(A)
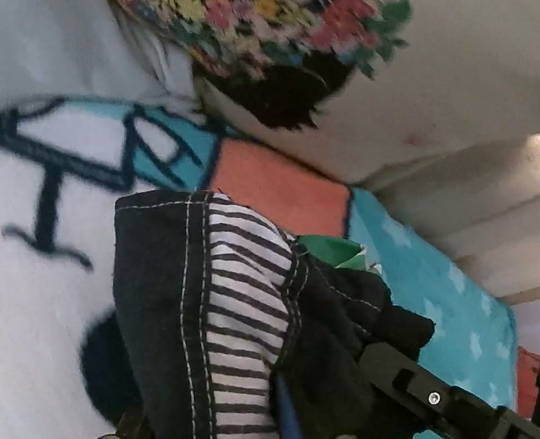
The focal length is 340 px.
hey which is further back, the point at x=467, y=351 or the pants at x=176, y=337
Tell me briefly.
My answer is the point at x=467, y=351.
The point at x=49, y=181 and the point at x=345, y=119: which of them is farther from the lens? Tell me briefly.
Farther: the point at x=345, y=119
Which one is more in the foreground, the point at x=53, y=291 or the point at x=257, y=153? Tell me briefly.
The closer one is the point at x=53, y=291.
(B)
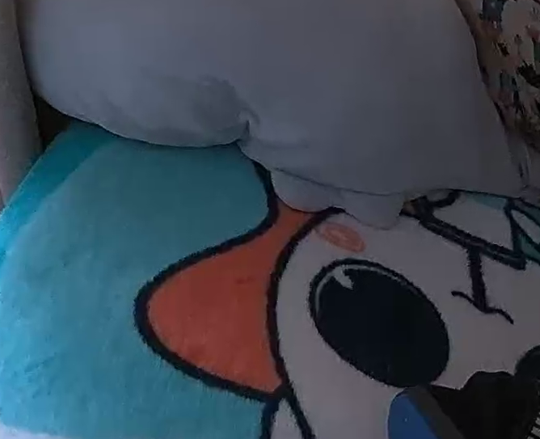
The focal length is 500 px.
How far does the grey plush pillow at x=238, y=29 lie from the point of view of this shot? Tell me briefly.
Close to 28.9 centimeters.
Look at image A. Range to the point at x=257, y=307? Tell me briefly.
That's 9.8 centimeters.
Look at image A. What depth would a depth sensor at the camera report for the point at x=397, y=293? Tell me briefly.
It's about 31.1 centimeters away.
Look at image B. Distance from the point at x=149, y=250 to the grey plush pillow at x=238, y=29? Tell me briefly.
About 15.4 centimeters.
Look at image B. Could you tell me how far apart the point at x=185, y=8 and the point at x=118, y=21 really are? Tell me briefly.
About 4.9 centimeters apart.
